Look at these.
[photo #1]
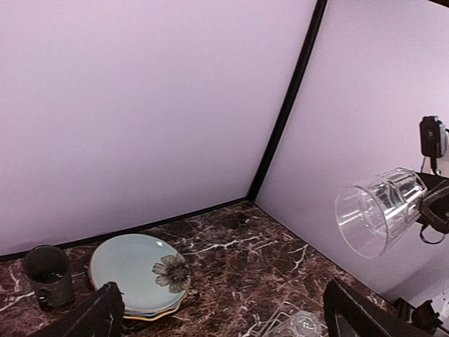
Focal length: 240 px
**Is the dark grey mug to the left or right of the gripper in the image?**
left

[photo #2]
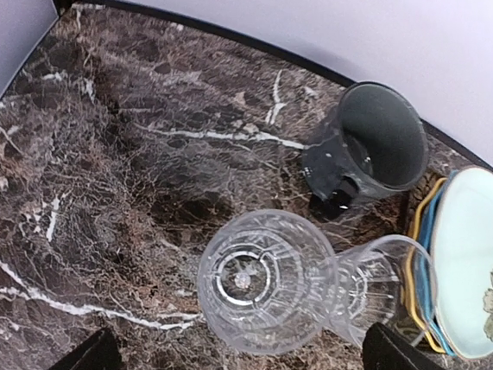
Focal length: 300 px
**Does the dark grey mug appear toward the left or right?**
right

